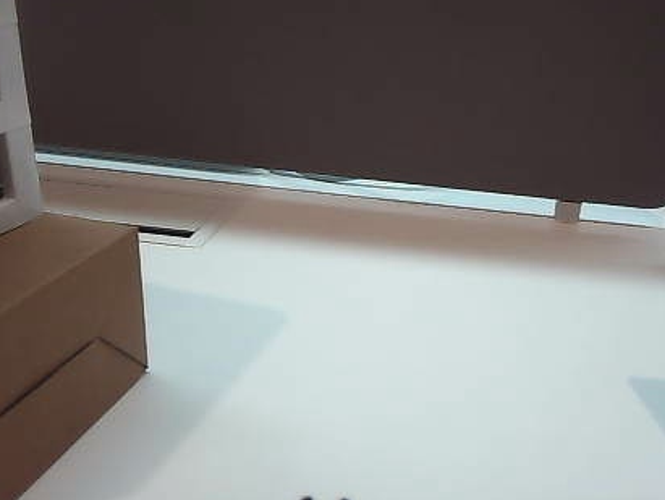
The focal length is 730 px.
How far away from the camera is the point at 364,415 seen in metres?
0.41

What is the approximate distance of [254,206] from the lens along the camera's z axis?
68.6 centimetres

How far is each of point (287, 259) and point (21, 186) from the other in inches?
9.26

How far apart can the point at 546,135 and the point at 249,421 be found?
0.37m

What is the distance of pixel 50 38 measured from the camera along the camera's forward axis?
688mm

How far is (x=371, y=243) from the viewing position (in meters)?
0.62

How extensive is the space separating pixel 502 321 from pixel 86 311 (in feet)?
0.91

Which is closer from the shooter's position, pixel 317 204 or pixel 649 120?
pixel 649 120

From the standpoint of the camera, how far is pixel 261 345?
469 mm

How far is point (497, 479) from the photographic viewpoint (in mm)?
363

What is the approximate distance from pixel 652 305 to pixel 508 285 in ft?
0.35

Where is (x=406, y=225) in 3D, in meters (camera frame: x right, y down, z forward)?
(0.067, -0.022, 0.660)

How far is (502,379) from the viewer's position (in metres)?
0.44

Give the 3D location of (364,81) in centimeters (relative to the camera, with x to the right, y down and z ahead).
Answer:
(2.8, -14.7, 64.0)

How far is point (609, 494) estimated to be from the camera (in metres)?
0.35

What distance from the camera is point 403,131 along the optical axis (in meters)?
0.65

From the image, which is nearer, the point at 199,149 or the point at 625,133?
the point at 625,133

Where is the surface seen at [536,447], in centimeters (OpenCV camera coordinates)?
(10.9, 10.5, 38.6)

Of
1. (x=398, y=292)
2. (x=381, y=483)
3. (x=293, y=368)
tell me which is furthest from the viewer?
(x=398, y=292)

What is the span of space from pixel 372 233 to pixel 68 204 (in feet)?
0.88

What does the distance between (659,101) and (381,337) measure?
1.051 ft

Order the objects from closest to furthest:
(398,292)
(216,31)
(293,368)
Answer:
(293,368), (398,292), (216,31)
